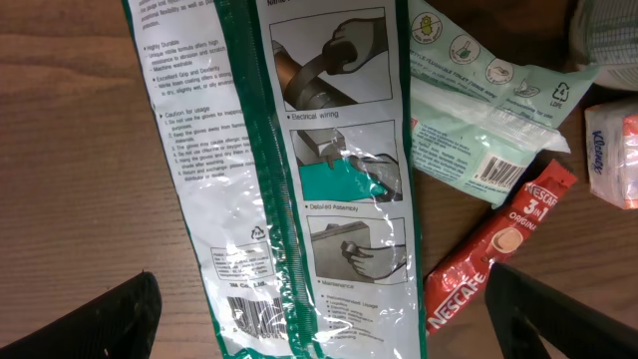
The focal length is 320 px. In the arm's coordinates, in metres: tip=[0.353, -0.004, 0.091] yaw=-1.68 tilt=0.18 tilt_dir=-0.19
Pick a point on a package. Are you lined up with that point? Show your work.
Package: pixel (289, 171)
Spot straight below the gripper: (314, 208)
Offset right in the picture: about -0.013 m
Offset up in the picture: about 0.020 m
Picture right, in the arm's axes = (cos(yaw), sin(yaw)) = (cos(-1.68), sin(-1.68)) = (-0.109, -0.994)
Picture up, in the arm's axes = (-sin(yaw), cos(yaw)) = (0.994, -0.109)
Move = offset right * picture right + offset up * picture up = -0.013 * (-0.109, -0.994) + 0.020 * (0.994, -0.109) = (0.021, 0.011) m
Goal = tip + move = (0.353, -0.004) + (0.021, 0.011) = (0.374, 0.007) m
Length of the move = sqrt(0.021^2 + 0.011^2) = 0.024 m
Lined up (within 0.02 m)? 0.024 >= 0.02, so no
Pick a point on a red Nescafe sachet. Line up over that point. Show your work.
Red Nescafe sachet: pixel (498, 253)
Spot straight below the gripper: (314, 208)
Offset right in the picture: about 0.109 m
Offset up in the picture: about -0.033 m
Picture right, in the arm's axes = (cos(yaw), sin(yaw)) = (cos(-1.68), sin(-1.68)) = (-0.109, -0.994)
Picture up, in the arm's axes = (-sin(yaw), cos(yaw)) = (0.994, -0.109)
Move = offset right * picture right + offset up * picture up = 0.109 * (-0.109, -0.994) + (-0.033) * (0.994, -0.109) = (-0.045, -0.105) m
Goal = tip + move = (0.353, -0.004) + (-0.045, -0.105) = (0.308, -0.109) m
Length of the move = sqrt((-0.045)^2 + (-0.105)^2) = 0.114 m
Lined up before the move (within 0.02 m)? 0.114 >= 0.02, so no
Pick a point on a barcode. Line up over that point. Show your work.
Barcode: pixel (257, 318)
Spot straight below the gripper: (314, 208)
Offset right in the picture: about -0.036 m
Offset up in the picture: about -0.078 m
Picture right, in the arm's axes = (cos(yaw), sin(yaw)) = (cos(-1.68), sin(-1.68)) = (-0.109, -0.994)
Picture up, in the arm's axes = (-sin(yaw), cos(yaw)) = (0.994, -0.109)
Move = offset right * picture right + offset up * picture up = -0.036 * (-0.109, -0.994) + (-0.078) * (0.994, -0.109) = (-0.074, 0.044) m
Goal = tip + move = (0.353, -0.004) + (-0.074, 0.044) = (0.279, 0.040) m
Length of the move = sqrt((-0.074)^2 + 0.044^2) = 0.086 m
Lined up before the move (within 0.02 m)? 0.086 >= 0.02, so no
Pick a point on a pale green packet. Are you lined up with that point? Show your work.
Pale green packet: pixel (489, 119)
Spot straight below the gripper: (314, 208)
Offset right in the picture: about 0.084 m
Offset up in the picture: about 0.046 m
Picture right, in the arm's axes = (cos(yaw), sin(yaw)) = (cos(-1.68), sin(-1.68)) = (-0.109, -0.994)
Picture up, in the arm's axes = (-sin(yaw), cos(yaw)) = (0.994, -0.109)
Move = offset right * picture right + offset up * picture up = 0.084 * (-0.109, -0.994) + 0.046 * (0.994, -0.109) = (0.037, -0.089) m
Goal = tip + move = (0.353, -0.004) + (0.037, -0.089) = (0.390, -0.093) m
Length of the move = sqrt(0.037^2 + (-0.089)^2) = 0.096 m
Lined up (within 0.02 m)? 0.096 >= 0.02, so no
